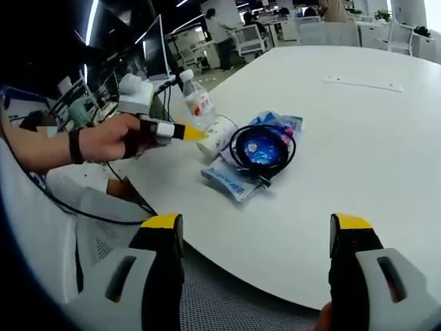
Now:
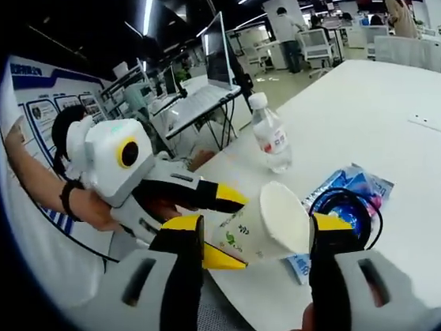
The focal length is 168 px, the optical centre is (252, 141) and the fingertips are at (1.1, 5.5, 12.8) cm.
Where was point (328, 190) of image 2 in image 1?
[242, 129]
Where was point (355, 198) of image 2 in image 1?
[265, 129]
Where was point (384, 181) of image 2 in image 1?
[293, 117]
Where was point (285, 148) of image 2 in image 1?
[211, 110]
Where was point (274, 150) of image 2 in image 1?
[202, 112]
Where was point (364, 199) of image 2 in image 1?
[277, 130]
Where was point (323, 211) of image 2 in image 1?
[240, 144]
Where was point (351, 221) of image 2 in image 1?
[270, 150]
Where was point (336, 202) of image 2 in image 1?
[250, 136]
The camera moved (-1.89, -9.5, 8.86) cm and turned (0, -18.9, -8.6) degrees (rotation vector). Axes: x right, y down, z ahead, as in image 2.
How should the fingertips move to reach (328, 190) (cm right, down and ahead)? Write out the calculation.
In image 1: (242, 129)
Lens distortion: too large to triangulate
Estimated depth ≈ 23.2 cm
Right of the camera ≈ 11.7 cm
Down from the camera ≈ 7.6 cm
Offset = (right, down, depth) - fingertips = (11.7, 7.6, 23.2) - (1.1, 5.5, 12.8) = (10.6, 2.1, 10.4) cm
If I closed now, would that point be between the fingertips? no
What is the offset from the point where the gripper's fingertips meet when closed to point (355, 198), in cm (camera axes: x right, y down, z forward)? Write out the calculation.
In image 1: (265, 129)
Lens distortion: too large to triangulate
Estimated depth ≈ 20.6 cm
Right of the camera ≈ 15.4 cm
Down from the camera ≈ 8.6 cm
Offset = (right, down, depth) - fingertips = (15.4, 8.6, 20.6) - (1.1, 5.5, 12.8) = (14.3, 3.1, 7.8) cm
If I closed now, would that point be between the fingertips? no
